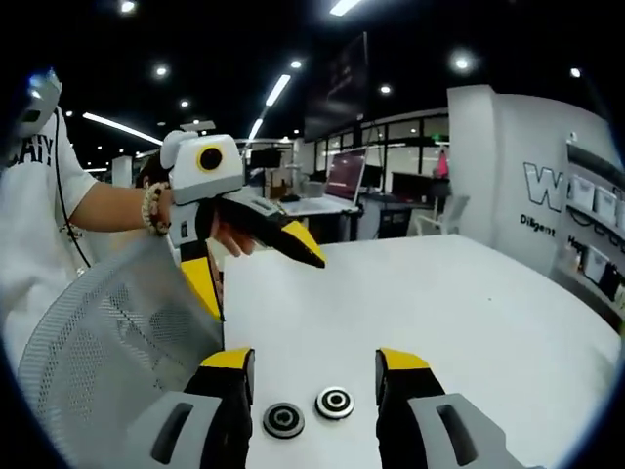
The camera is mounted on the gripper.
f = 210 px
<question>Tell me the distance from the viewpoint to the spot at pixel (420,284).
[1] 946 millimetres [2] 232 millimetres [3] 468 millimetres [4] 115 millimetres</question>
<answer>[3]</answer>
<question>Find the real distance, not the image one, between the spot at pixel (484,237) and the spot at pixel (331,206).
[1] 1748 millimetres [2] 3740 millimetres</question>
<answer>[1]</answer>
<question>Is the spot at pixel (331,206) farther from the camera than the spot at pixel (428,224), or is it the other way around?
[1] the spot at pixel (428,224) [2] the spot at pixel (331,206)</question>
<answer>[1]</answer>
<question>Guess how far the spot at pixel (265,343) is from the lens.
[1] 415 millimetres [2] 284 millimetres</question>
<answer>[2]</answer>
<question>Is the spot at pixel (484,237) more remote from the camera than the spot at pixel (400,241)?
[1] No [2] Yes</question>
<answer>[2]</answer>
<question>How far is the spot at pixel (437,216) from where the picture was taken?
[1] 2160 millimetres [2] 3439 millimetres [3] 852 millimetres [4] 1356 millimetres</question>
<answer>[1]</answer>
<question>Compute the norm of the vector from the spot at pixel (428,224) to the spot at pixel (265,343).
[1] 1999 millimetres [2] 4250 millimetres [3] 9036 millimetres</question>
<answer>[1]</answer>
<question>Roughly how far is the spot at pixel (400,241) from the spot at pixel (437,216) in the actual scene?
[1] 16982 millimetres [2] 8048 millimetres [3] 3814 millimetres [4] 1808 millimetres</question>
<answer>[4]</answer>
